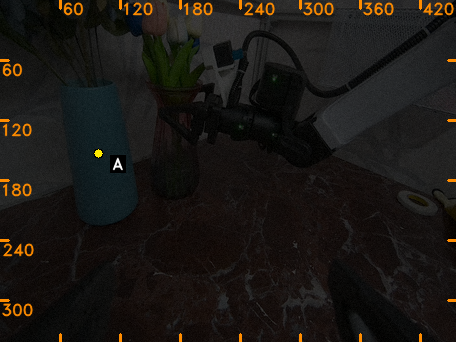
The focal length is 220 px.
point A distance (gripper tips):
28.9 cm
